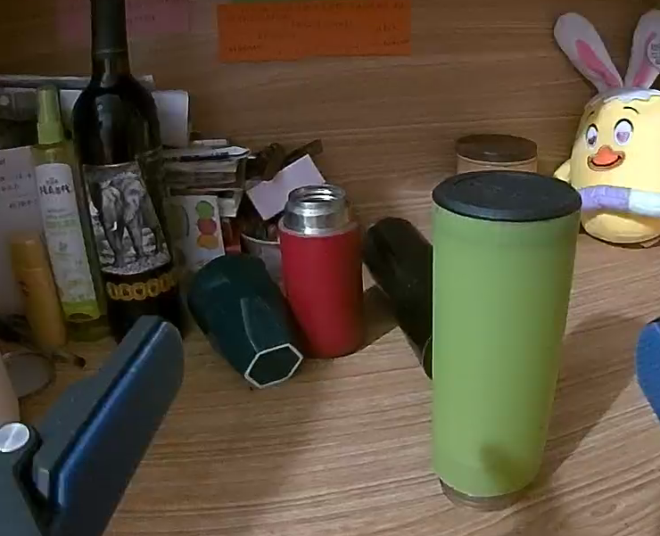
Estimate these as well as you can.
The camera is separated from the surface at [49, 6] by 47.8 centimeters.
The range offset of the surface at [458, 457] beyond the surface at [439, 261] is 3.5 centimeters.
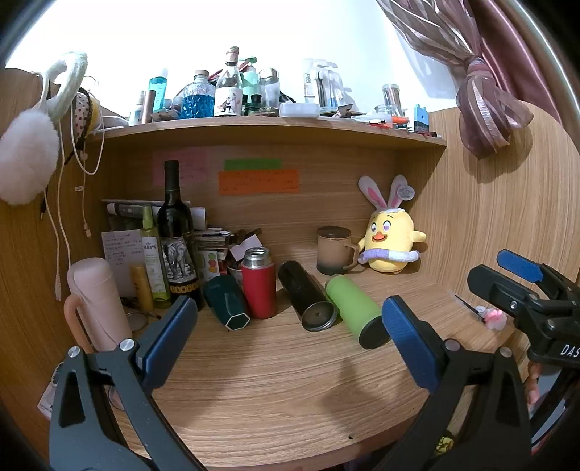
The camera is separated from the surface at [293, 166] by 56.5 centimeters.
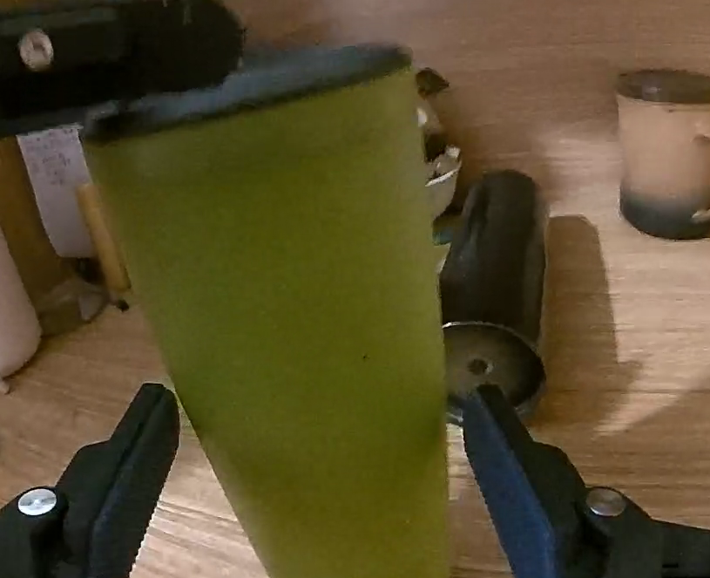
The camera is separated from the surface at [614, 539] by 7.0 centimeters.
